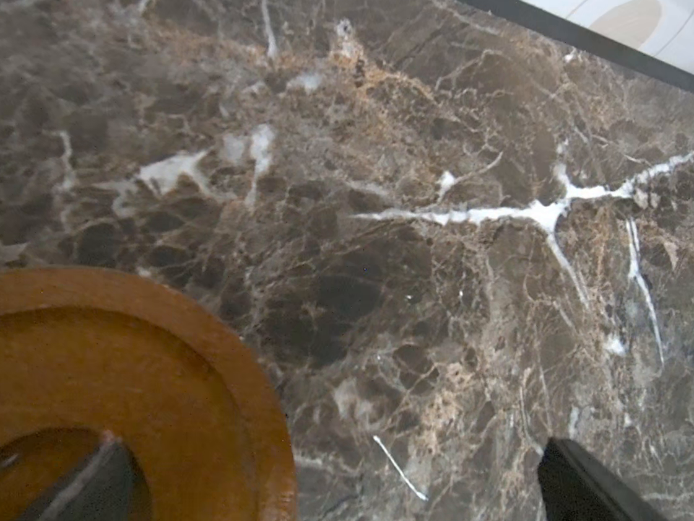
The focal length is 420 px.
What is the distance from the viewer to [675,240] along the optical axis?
9.63 inches

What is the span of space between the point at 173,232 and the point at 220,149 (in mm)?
28

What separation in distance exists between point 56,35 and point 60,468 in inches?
4.06

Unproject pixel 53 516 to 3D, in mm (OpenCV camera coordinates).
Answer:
(-50, 40, 72)

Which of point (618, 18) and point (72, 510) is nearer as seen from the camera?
point (72, 510)

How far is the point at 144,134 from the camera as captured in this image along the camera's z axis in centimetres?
11.6

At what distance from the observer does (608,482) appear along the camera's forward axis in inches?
3.25

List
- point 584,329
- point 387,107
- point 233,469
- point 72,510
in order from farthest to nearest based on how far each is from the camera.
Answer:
point 584,329 → point 387,107 → point 233,469 → point 72,510

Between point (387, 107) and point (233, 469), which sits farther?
point (387, 107)

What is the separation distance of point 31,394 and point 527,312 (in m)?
0.169

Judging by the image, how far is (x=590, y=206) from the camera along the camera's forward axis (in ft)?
0.695

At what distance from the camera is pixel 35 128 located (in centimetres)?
10.4

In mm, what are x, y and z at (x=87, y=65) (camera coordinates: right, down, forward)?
(-73, -51, 112)

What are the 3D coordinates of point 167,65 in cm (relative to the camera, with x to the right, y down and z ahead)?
(-5.5, -5.6, 12.2)

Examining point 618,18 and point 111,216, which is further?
point 618,18

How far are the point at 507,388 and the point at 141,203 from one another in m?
0.144

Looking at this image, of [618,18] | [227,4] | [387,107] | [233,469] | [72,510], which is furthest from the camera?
[618,18]

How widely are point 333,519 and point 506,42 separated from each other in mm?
205

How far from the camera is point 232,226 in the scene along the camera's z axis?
12.4cm

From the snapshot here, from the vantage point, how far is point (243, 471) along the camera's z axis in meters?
0.104

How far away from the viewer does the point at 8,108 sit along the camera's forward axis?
0.102 m

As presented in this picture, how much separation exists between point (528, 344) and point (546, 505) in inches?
3.37

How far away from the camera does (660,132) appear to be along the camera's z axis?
258mm
